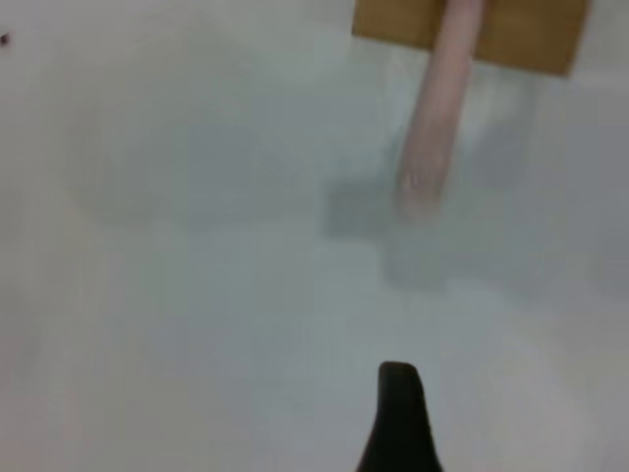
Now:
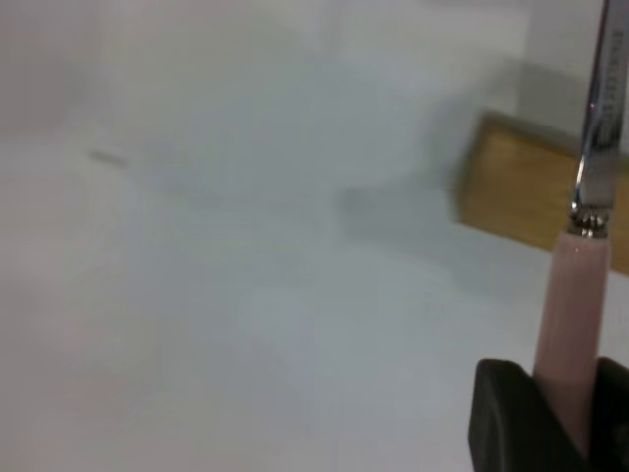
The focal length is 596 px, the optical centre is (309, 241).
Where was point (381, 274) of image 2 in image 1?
[298, 141]
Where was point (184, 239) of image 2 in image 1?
[86, 127]
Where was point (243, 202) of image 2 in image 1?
[141, 74]
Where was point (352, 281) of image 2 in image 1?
[269, 153]
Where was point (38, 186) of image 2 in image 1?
out of view
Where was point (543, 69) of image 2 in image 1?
out of view
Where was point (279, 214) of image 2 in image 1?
[181, 85]
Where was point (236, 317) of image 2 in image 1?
[155, 210]
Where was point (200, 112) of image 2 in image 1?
out of view
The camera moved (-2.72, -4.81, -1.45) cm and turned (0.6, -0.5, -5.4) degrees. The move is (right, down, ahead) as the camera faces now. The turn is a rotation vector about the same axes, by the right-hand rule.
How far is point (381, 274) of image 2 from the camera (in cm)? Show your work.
Same point in image 1: (298, 141)
Lens distortion: small
With the camera's turn undone = (298, 141) rotated by (-0.6, 0.5, 5.4) degrees = (312, 147)
Disparity in y = 147 − 274 = -127 px
Pixels from centre = 147 − 241 = -94 px
Depth = (focal length × move down − pixels from centre × move ahead) ÷ disparity = (596 × (-4.81) − (-94) × (-1.45)) ÷ (-127) = (-2866.76 − 136.3) ÷ (-127) = -3003.06 ÷ (-127) = 23.6 cm
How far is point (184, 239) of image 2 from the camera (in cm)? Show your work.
Same point in image 1: (86, 127)
Lens distortion: small
With the camera's turn undone = (86, 127) rotated by (-0.6, 0.5, 5.4) degrees = (104, 114)
Disparity in y = 114 − 239 = -125 px
Pixels from centre = 114 − 241 = -127 px
Depth = (focal length × move down − pixels from centre × move ahead) ÷ disparity = (596 × (-4.81) − (-127) × (-1.45)) ÷ (-125) = (-2866.76 − 184.15) ÷ (-125) = -3050.91 ÷ (-125) = 24.4 cm
